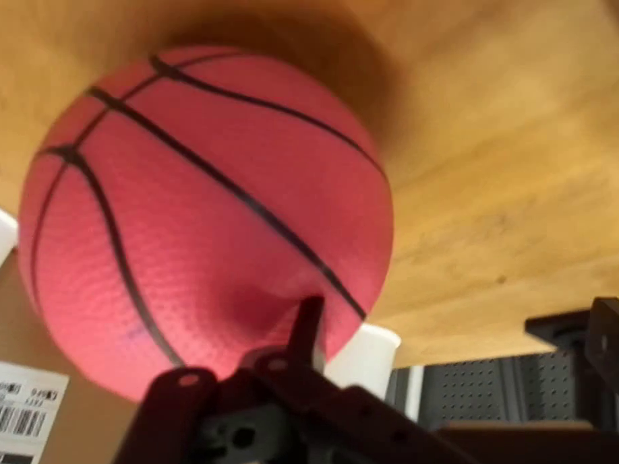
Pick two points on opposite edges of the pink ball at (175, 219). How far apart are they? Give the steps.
Physical span ≈ 11.2 cm
Opposite edges: (19, 253), (385, 176)
Span in the image = √((385 − 19)² + (253 − 176)²) = 374 px
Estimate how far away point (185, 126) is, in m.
0.134
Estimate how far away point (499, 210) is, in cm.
24.0
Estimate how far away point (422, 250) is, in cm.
29.1
